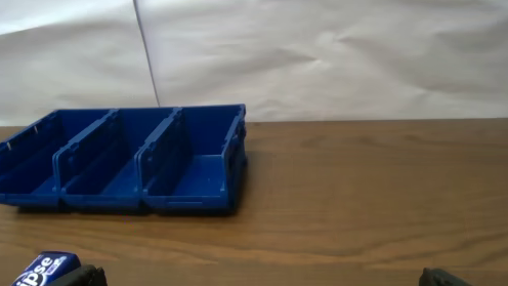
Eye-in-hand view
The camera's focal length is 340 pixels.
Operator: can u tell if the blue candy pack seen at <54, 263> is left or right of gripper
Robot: Left, that's it.
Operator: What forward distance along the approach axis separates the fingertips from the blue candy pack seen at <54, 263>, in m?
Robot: Around 0.149 meters to go.
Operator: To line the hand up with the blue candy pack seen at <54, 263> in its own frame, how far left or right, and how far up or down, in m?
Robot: Shift 0.196 meters left and 0.149 meters down.
